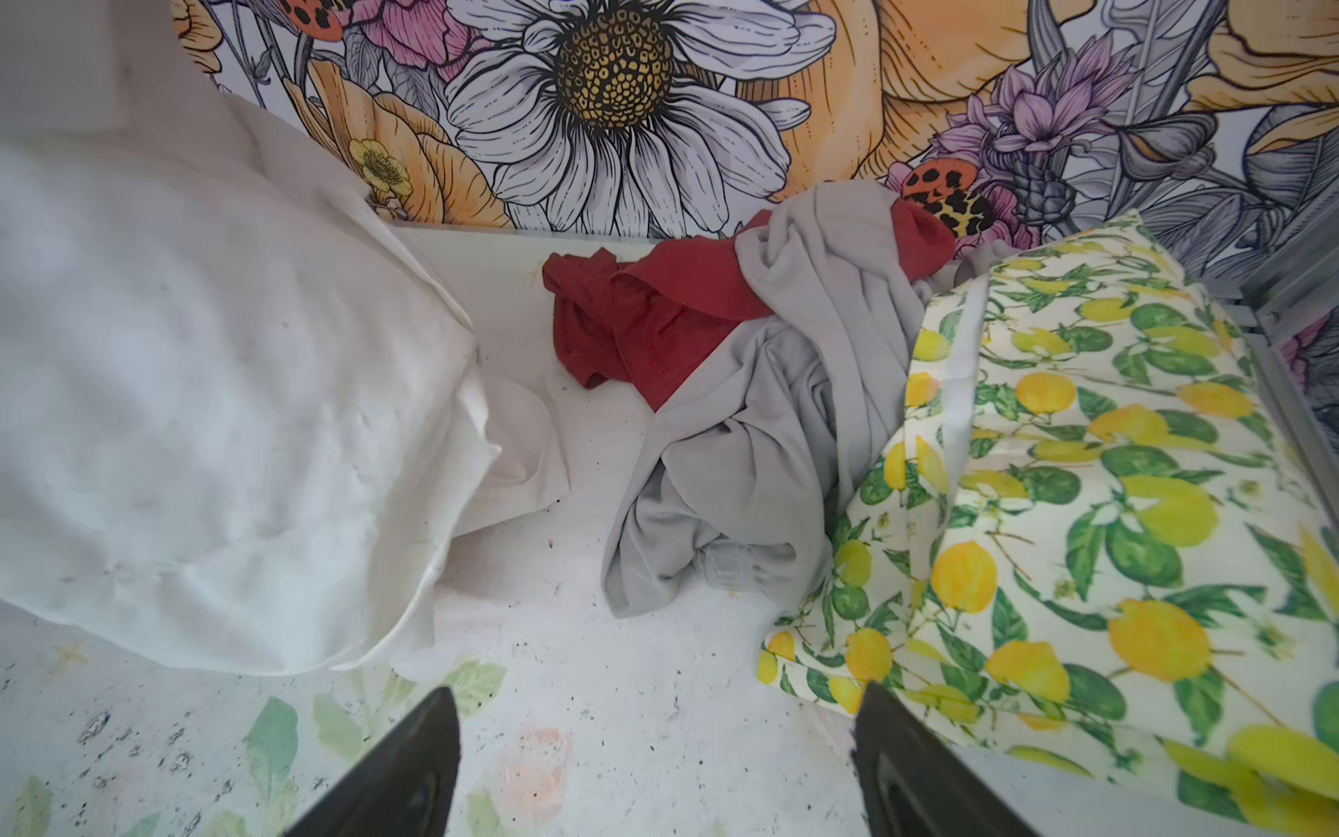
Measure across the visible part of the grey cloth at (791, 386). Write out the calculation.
Real size ≈ 29.8 cm
Edges: (705, 572), (885, 189)
Apparent size = √((885 − 705)² + (572 − 189)²) = 423 px
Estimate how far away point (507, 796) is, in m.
0.26
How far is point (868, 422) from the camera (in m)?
0.24
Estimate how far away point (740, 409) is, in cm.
29.5
